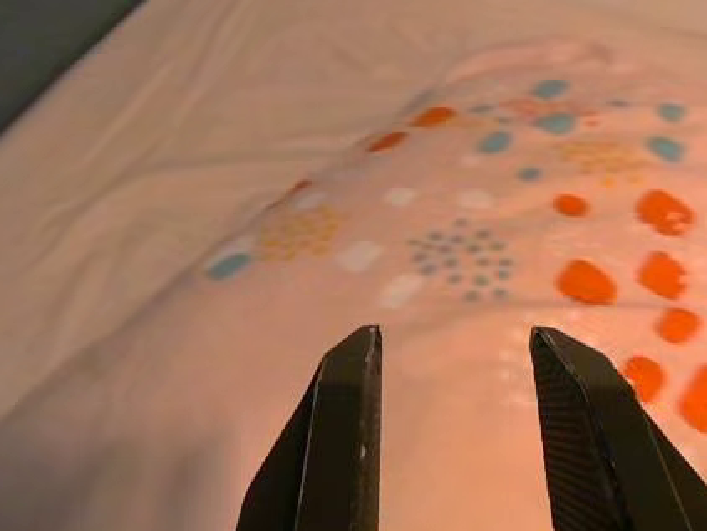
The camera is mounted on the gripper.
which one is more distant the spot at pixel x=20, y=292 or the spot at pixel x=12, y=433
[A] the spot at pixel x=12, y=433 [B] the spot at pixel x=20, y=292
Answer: B
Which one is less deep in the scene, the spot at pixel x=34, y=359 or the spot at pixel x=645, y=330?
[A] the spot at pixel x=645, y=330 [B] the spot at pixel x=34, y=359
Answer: A
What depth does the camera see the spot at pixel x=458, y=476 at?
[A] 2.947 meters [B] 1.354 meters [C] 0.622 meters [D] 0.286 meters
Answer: D
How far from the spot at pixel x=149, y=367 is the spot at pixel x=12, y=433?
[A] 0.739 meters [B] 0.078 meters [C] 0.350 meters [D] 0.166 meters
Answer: B
